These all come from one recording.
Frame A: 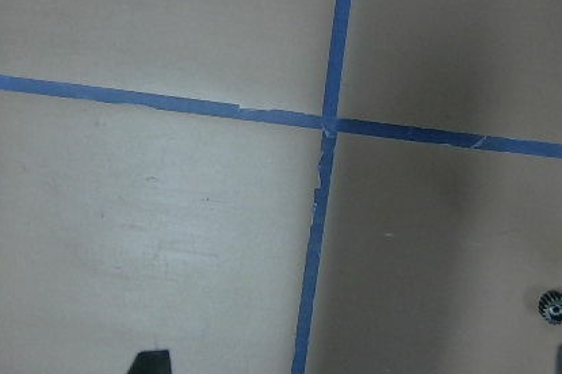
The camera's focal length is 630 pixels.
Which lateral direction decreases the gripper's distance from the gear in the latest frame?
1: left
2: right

2

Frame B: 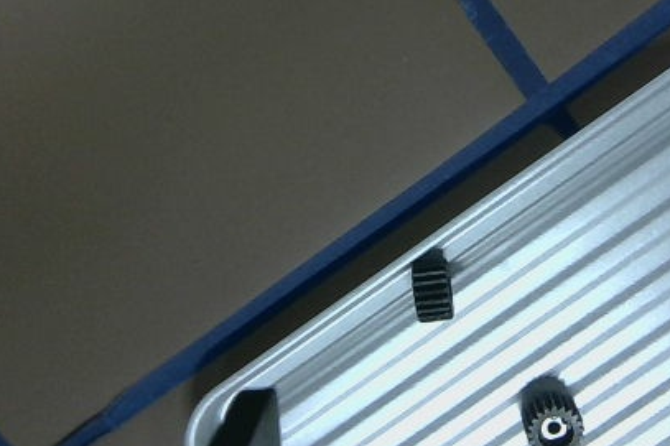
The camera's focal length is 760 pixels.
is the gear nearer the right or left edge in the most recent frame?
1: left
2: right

2

